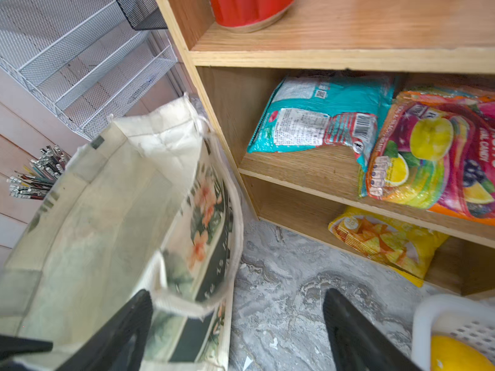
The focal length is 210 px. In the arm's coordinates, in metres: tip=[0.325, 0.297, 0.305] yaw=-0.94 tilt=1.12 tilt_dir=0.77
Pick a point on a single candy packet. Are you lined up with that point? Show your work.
Single candy packet: at (469, 153)
Going straight down, the gripper lands at: (288, 330)
Error right in the picture ≈ 0.191 m
Error up in the picture ≈ 0.109 m
Picture right, in the arm's axes = (cos(yaw), sin(yaw)) = (cos(-0.94), sin(-0.94)) = (0.590, -0.808)
Picture up, in the arm's axes = (-sin(yaw), cos(yaw)) = (0.808, 0.590)
Move = error right × picture right + error up × picture up = 0.191 × (0.590, -0.808) + 0.109 × (0.808, 0.590) = (0.201, -0.090) m
New position = tip + move = (0.325, 0.297) + (0.201, -0.090) = (0.526, 0.207) m
Length of the move = √(0.201² + (-0.090)²) = 0.220 m
Lined up (within 0.02 m)? 0.220 ≥ 0.02, so no
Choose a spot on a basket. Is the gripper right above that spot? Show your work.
Basket: at (469, 324)
Going straight down, the gripper lands at: (288, 330)
Error right in the picture ≈ 0.192 m
Error up in the picture ≈ -0.002 m
Picture right, in the arm's axes = (cos(yaw), sin(yaw)) = (cos(-0.94), sin(-0.94)) = (0.590, -0.808)
Picture up, in the arm's axes = (-sin(yaw), cos(yaw)) = (0.808, 0.590)
Move = error right × picture right + error up × picture up = 0.192 × (0.590, -0.808) + (-0.002) × (0.808, 0.590) = (0.112, -0.156) m
New position = tip + move = (0.325, 0.297) + (0.112, -0.156) = (0.437, 0.141) m
Length of the move = √(0.112² + (-0.156)²) = 0.192 m
Lined up (within 0.02 m)? 0.192 ≥ 0.02, so no
